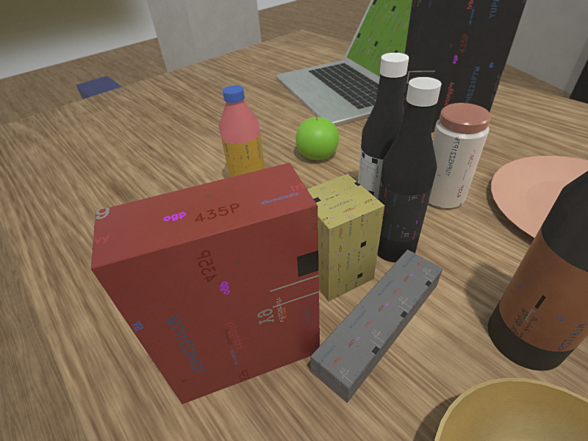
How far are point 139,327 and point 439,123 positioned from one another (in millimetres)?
444

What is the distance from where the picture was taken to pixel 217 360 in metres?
0.336

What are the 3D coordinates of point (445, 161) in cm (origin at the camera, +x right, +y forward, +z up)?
(21.0, 50.3, 8.2)

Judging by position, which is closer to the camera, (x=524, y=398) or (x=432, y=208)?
(x=524, y=398)

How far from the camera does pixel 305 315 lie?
339mm

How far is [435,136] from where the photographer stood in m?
0.504

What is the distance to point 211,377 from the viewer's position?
0.351m

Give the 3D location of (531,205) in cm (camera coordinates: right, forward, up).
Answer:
(35.9, 54.7, 2.3)

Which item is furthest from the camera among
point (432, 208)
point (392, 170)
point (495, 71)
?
point (495, 71)

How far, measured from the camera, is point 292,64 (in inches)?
41.54

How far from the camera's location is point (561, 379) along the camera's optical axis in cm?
36.2

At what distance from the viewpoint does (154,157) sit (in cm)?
71.7

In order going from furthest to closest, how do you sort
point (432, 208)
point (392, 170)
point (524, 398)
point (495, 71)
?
point (495, 71) > point (432, 208) > point (392, 170) > point (524, 398)

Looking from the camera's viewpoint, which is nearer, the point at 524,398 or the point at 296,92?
the point at 524,398

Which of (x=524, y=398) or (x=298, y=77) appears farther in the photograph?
(x=298, y=77)

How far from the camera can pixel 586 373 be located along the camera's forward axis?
36.5 centimetres

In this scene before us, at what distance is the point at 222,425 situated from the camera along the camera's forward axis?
349mm

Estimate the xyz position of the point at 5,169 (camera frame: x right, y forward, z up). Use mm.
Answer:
(-571, 715, 101)

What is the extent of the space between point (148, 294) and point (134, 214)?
0.188 feet

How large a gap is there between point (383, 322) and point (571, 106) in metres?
0.731

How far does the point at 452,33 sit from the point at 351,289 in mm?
469

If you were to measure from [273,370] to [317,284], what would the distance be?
0.134 metres

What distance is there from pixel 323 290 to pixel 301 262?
0.171 m
